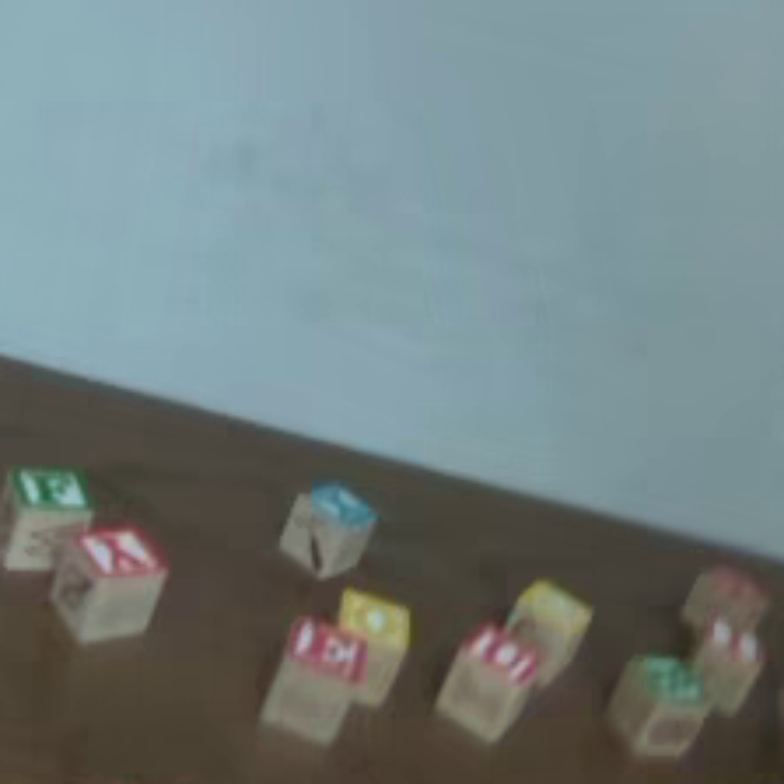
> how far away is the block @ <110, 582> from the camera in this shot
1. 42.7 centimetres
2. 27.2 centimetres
1.
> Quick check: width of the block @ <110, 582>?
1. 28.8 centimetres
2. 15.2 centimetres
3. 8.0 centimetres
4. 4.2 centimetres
4.
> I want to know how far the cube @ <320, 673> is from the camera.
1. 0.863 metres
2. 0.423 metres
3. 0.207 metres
2.
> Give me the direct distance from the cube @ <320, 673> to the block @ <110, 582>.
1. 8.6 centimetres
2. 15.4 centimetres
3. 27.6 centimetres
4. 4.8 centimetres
1.
